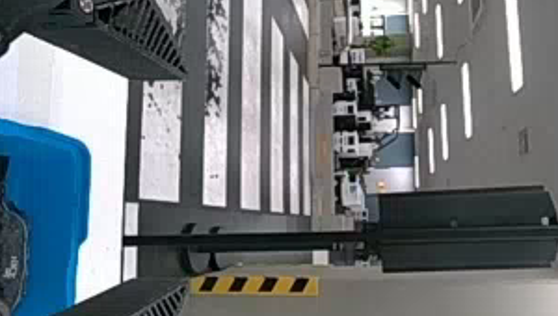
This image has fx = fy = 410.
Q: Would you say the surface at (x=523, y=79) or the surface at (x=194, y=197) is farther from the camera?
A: the surface at (x=523, y=79)
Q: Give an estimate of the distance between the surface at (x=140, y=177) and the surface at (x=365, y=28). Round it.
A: 828 cm
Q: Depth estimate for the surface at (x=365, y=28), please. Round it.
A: 930 cm
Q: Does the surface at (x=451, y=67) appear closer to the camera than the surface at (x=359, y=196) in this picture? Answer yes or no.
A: yes
